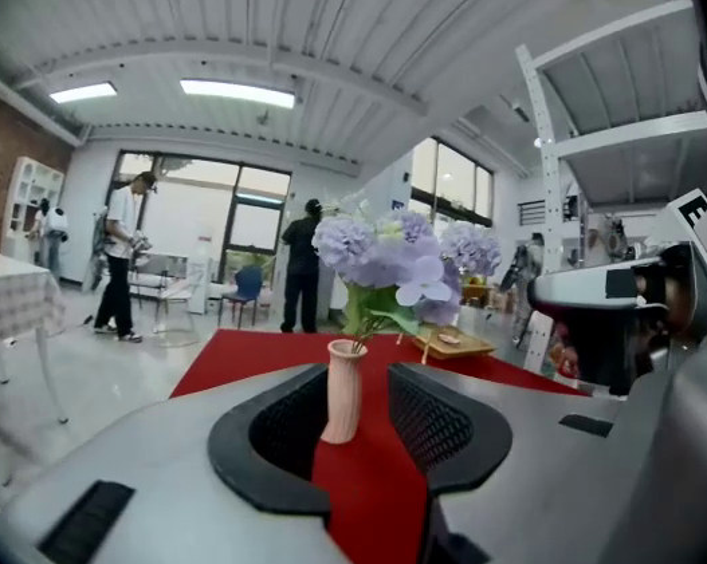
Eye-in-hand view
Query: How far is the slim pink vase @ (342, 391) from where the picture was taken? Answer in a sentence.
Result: The slim pink vase @ (342, 391) sits 212 mm from the camera.
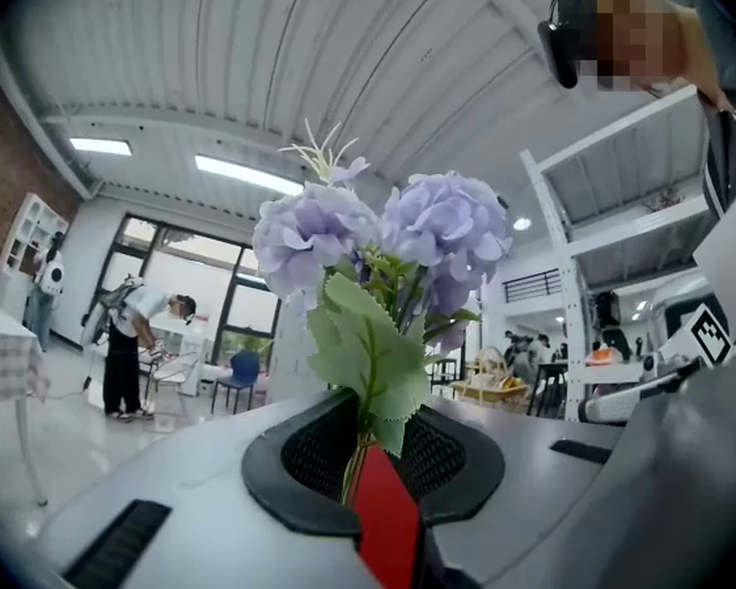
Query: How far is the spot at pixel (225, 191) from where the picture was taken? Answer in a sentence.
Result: The spot at pixel (225, 191) sits 2280 mm from the camera.
